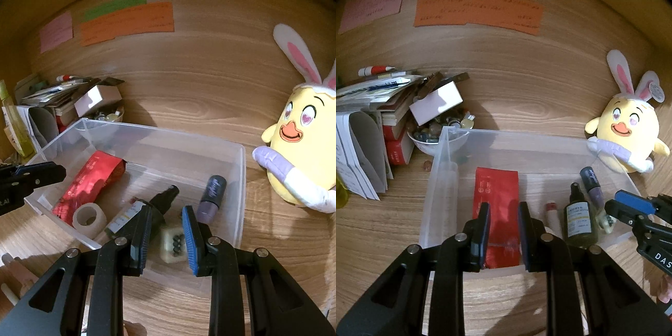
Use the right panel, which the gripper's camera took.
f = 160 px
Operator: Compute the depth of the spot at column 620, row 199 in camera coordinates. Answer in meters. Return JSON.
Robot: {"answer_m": 0.153}
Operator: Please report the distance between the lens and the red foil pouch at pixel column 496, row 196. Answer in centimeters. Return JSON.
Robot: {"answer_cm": 18.7}
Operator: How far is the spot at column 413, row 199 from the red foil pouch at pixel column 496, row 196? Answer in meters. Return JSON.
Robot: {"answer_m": 0.115}
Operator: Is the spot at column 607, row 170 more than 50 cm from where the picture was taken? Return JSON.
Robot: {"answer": false}
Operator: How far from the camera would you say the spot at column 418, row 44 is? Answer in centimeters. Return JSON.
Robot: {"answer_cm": 17.1}
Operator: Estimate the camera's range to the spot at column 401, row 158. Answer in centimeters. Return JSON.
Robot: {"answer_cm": 19.9}
